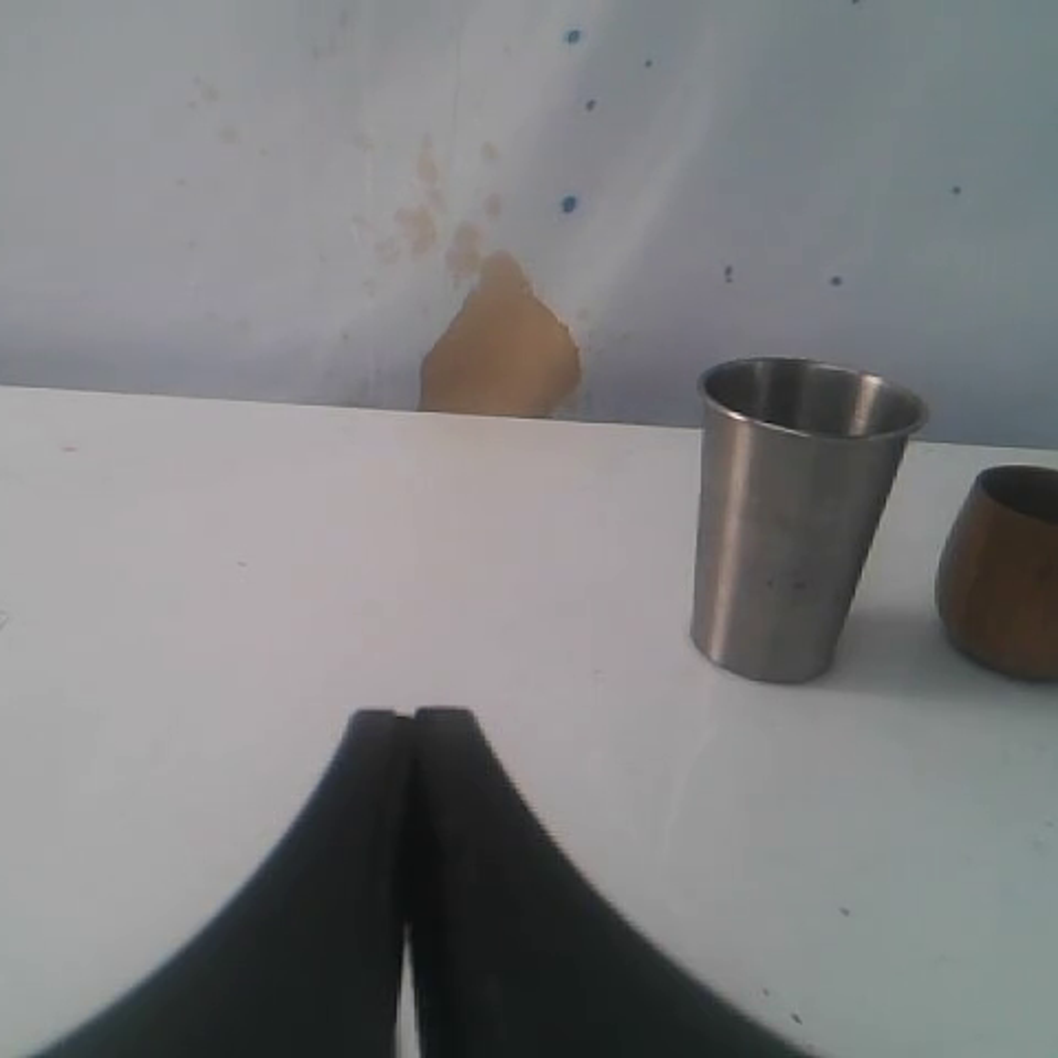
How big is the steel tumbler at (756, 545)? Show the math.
Real span ≈ 14.4 cm
Edge pixels: (712, 663), (826, 364)
Span in pixels = sqrt((826 - 712)^2 + (663 - 364)^2) = 320 px
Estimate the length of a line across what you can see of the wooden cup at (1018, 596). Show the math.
Real span ≈ 9.7 cm
Edge pixels: (1018, 466), (1018, 679)
Span in pixels = 679 - 466 = 213 px
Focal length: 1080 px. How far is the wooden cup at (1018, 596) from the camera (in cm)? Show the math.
Distance = focal length * real span / span in pixels = 1080 * 9.7 / 213 = 49.2 cm
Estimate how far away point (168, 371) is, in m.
0.831
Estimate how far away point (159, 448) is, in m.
0.694
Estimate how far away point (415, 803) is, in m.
0.095
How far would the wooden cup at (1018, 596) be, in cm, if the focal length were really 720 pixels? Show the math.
Distance = focal length * real span / span in pixels = 720 * 9.7 / 213 = 32.8 cm
